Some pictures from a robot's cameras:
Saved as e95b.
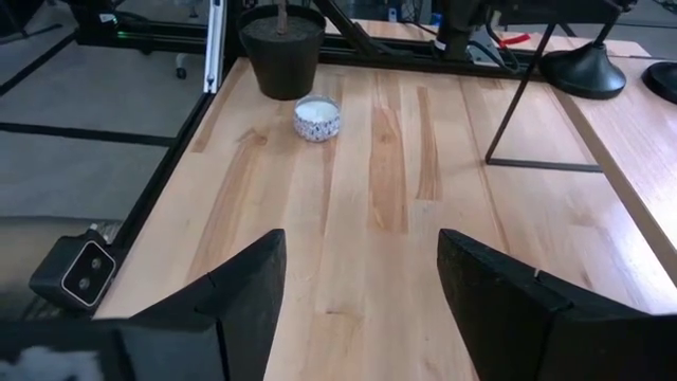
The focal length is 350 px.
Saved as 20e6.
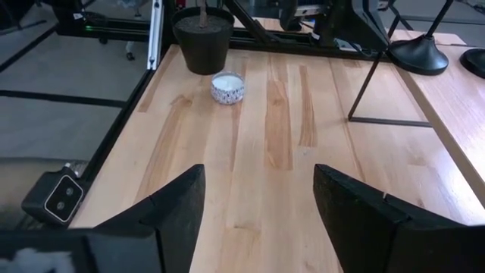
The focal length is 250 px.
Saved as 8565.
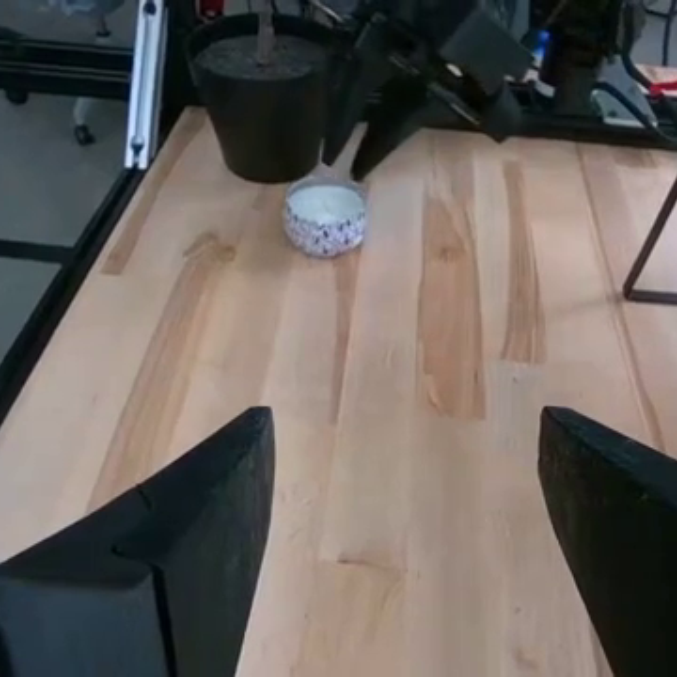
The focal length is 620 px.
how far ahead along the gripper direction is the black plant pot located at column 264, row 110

0.381 meters.

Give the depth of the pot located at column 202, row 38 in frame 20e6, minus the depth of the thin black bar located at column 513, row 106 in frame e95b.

0.062 meters.

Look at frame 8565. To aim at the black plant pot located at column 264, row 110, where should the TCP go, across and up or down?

Left: 0.082 meters, up: 0.054 meters.

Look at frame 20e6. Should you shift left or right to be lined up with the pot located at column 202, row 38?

Left.

